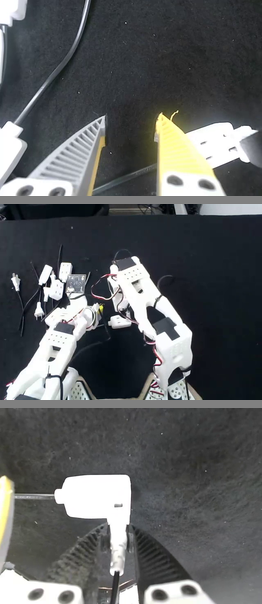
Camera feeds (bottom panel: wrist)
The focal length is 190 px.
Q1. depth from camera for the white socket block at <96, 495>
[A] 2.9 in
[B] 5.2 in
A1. B

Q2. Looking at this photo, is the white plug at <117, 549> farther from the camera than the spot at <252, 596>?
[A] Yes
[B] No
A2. B

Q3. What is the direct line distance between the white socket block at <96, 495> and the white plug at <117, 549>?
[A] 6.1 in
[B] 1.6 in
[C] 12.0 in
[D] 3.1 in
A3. B

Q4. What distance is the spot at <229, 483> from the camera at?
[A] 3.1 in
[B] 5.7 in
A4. B

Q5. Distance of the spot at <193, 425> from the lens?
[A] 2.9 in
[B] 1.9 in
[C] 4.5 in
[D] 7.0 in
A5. C

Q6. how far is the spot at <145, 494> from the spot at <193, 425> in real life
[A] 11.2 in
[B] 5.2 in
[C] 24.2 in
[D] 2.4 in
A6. D

